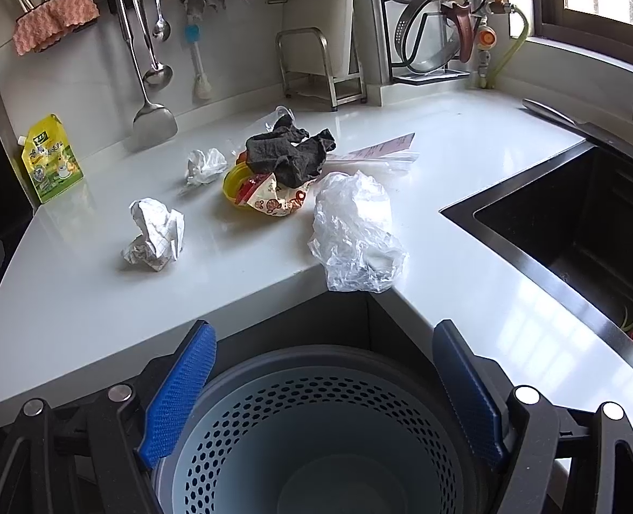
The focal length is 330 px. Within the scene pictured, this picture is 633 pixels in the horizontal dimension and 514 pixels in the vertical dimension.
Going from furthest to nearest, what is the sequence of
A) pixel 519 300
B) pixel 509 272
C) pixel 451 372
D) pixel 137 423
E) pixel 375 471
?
pixel 375 471 > pixel 509 272 > pixel 519 300 > pixel 451 372 > pixel 137 423

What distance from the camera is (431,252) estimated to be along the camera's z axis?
266 millimetres

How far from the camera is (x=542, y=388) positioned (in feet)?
0.515

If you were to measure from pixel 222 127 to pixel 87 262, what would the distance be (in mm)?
422

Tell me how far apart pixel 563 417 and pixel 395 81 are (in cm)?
63.1

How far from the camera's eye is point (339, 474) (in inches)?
15.12

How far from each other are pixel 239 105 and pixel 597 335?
0.788m

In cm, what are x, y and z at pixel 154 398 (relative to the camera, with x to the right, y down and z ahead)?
(-4.3, 3.8, 7.4)

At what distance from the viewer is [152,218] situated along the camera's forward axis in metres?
0.289

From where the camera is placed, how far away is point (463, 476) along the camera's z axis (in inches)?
7.53

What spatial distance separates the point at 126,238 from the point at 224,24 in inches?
21.31

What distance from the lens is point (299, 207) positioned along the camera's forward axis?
0.338 meters

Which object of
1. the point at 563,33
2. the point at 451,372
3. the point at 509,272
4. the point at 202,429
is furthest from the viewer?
the point at 563,33

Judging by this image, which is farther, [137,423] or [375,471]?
[375,471]

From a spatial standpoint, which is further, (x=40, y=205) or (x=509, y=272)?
(x=40, y=205)

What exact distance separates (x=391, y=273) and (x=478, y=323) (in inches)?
3.00

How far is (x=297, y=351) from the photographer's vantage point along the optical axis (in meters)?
0.294

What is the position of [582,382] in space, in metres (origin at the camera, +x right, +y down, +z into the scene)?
(0.169, 0.083, 0.149)

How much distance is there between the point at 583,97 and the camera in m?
0.439

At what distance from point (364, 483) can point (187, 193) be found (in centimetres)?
46.2

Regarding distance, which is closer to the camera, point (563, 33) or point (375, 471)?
point (375, 471)

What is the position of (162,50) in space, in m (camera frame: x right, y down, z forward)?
(-0.341, -0.447, 0.564)

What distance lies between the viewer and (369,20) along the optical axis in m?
0.490
